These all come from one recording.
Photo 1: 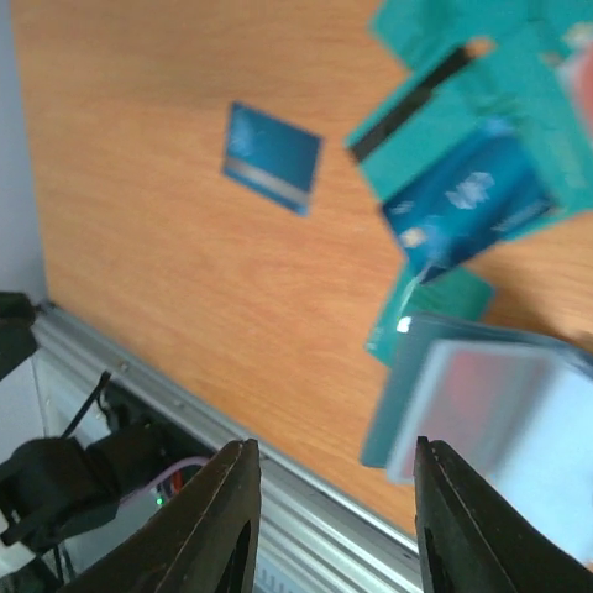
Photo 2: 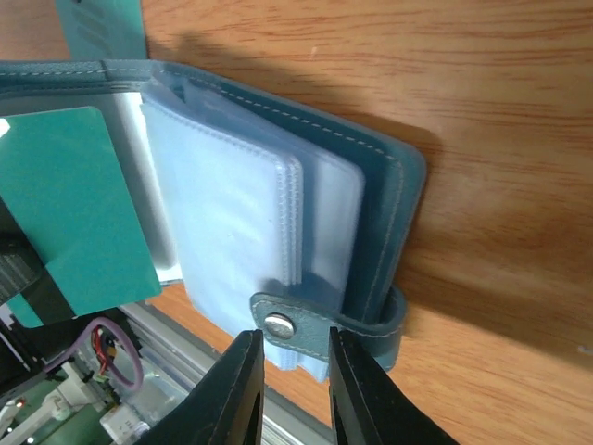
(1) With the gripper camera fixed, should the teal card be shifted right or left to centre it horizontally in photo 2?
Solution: right
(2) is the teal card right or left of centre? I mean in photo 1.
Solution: right
